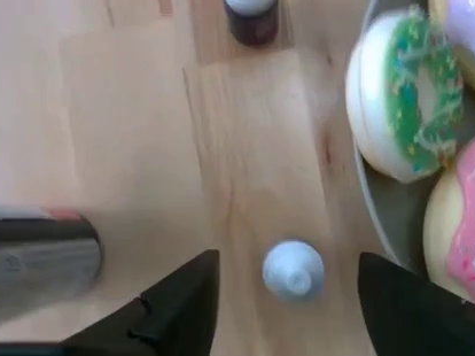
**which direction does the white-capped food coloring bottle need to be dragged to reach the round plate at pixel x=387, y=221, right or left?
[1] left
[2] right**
[2]

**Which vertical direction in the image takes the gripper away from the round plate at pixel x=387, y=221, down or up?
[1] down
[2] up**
[1]

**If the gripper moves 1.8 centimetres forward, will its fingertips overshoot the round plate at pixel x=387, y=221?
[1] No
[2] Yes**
[2]

